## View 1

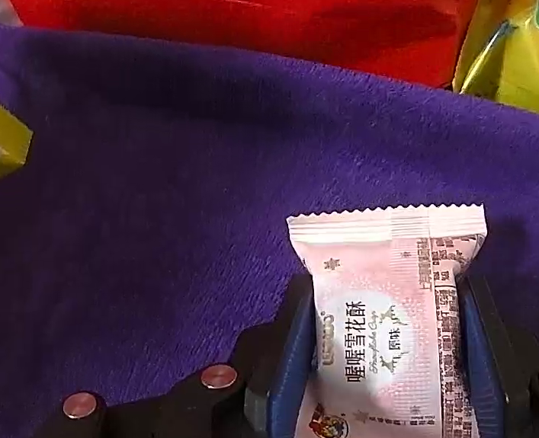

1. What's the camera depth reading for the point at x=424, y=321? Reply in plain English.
Judging by eye, the point at x=424, y=321 is 3.8 inches from the camera.
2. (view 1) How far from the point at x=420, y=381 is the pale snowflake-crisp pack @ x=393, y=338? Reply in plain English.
Taking depth into account, the pale snowflake-crisp pack @ x=393, y=338 and the point at x=420, y=381 are 0.4 inches apart.
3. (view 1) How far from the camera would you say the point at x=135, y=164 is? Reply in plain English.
From the lens, the point at x=135, y=164 is about 7.0 inches away.
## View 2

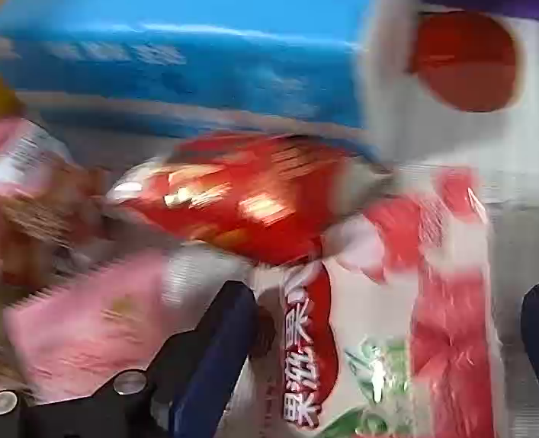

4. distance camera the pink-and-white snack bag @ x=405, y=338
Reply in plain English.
Measured from the camera, the pink-and-white snack bag @ x=405, y=338 is 3.5 inches away.
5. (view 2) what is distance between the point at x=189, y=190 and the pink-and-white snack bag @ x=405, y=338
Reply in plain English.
Taking depth into account, the point at x=189, y=190 and the pink-and-white snack bag @ x=405, y=338 are 2.4 inches apart.
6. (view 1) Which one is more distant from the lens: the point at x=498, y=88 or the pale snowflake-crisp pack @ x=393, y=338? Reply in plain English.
Between the point at x=498, y=88 and the pale snowflake-crisp pack @ x=393, y=338, the more distant from the lens is the point at x=498, y=88.
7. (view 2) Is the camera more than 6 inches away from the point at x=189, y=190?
No.
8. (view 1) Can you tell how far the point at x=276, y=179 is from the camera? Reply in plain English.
The camera is separated from the point at x=276, y=179 by 6.3 inches.
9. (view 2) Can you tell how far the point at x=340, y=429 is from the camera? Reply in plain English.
The point at x=340, y=429 sits 3.4 inches from the camera.
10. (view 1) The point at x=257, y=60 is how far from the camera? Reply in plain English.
Looking through the camera, the point at x=257, y=60 is about 5.9 inches away.
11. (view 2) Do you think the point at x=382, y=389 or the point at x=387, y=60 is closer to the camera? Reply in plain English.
Of the two, the point at x=382, y=389 and the point at x=387, y=60, the one nearest the camera is the point at x=382, y=389.
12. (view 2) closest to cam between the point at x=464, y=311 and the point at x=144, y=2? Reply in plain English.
For the point at x=464, y=311 versus the point at x=144, y=2, closer to the camera is the point at x=464, y=311.
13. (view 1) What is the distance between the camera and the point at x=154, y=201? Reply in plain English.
Along the camera's viewing axis, the point at x=154, y=201 is 6.6 inches out.
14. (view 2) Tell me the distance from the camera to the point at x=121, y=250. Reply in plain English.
The estimated depth of the point at x=121, y=250 from the camera is 5.8 inches.
